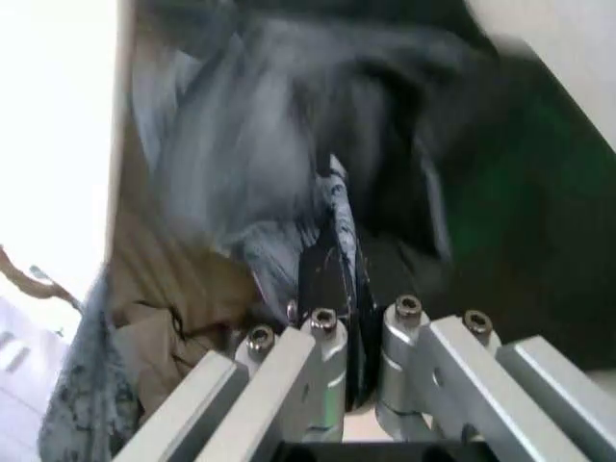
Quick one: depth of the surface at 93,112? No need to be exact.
Approximately 39 cm.

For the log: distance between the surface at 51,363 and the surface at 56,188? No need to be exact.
Estimated: 82 cm.

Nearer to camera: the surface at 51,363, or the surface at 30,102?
The surface at 30,102, by the look of it.

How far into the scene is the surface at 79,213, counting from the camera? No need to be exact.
Approximately 49 cm.

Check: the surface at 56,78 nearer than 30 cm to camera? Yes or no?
no

